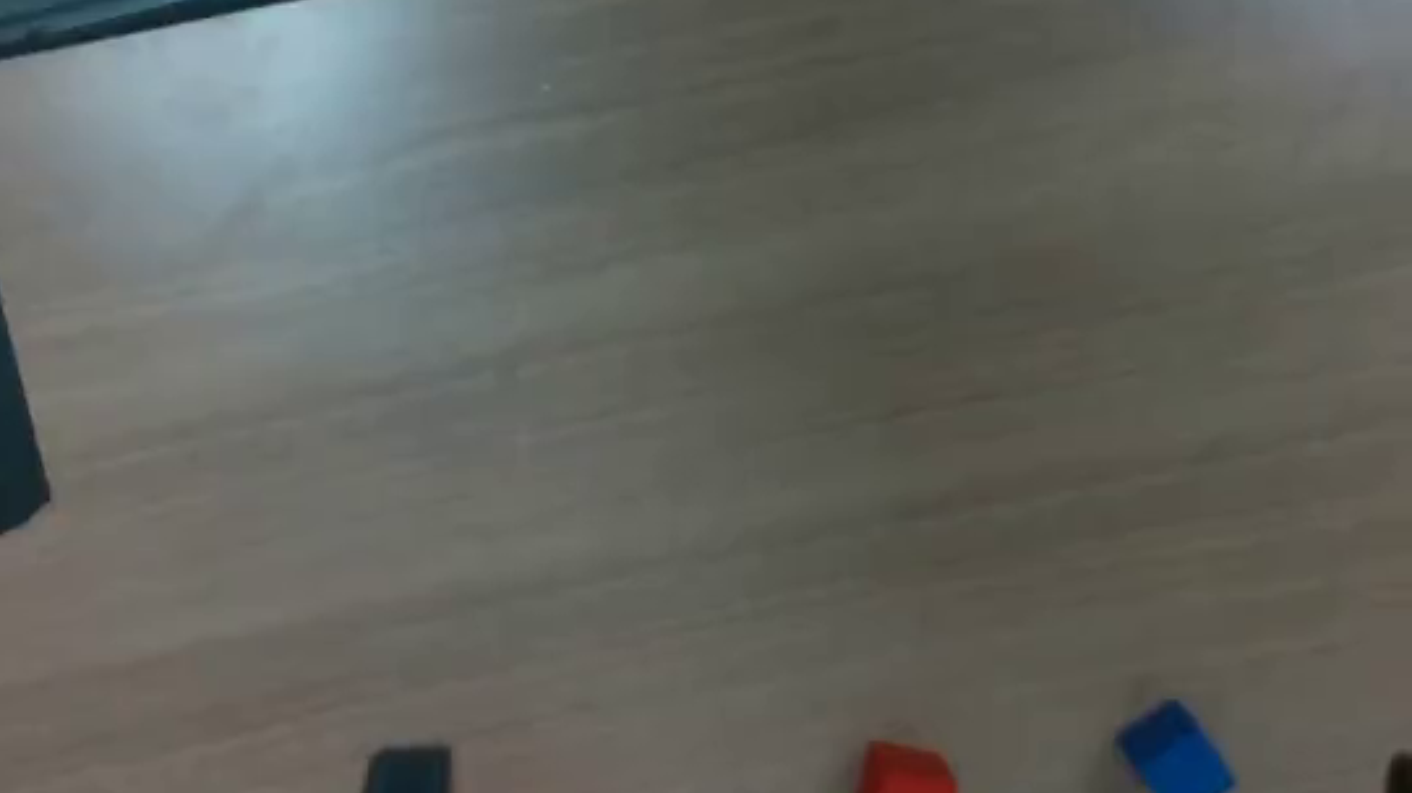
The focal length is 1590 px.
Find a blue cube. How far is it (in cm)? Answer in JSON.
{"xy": [1165, 744], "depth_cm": 55.1}
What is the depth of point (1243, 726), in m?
0.57
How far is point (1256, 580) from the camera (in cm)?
56.6
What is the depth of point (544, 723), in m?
0.56
